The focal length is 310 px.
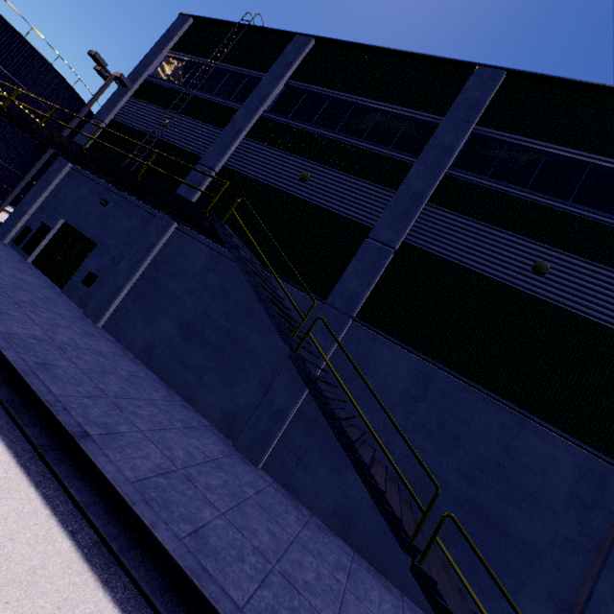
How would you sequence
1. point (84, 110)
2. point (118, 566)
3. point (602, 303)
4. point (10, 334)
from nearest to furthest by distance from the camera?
1. point (118, 566)
2. point (10, 334)
3. point (602, 303)
4. point (84, 110)

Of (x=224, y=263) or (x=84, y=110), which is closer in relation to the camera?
(x=224, y=263)

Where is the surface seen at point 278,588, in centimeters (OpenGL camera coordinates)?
(-45, -445, -485)

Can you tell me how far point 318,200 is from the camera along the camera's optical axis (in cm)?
1084

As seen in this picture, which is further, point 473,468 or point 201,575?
point 473,468

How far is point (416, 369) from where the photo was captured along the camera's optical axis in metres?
8.33

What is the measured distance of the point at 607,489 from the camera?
261 inches

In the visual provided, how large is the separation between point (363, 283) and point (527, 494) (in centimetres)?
638

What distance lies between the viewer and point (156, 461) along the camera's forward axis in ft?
19.6

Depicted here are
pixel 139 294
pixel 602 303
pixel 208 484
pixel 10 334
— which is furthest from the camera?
pixel 139 294

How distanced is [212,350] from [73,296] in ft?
22.9

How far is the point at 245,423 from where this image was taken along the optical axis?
904cm

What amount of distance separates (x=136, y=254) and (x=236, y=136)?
623 centimetres

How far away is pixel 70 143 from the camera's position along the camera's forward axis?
34.4ft

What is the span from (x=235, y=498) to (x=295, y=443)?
2406mm

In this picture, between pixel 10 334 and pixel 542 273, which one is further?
pixel 542 273

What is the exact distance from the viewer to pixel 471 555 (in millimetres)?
6855

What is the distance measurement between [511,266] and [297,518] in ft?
28.2

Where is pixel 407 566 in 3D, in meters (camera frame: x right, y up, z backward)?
(2.31, -5.98, -7.08)

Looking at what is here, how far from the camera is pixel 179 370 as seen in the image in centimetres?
1012

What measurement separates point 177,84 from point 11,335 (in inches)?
554

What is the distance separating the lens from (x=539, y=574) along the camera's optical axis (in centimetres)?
649

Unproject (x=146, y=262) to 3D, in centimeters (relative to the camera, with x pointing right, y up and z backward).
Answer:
(-618, 172, -1180)
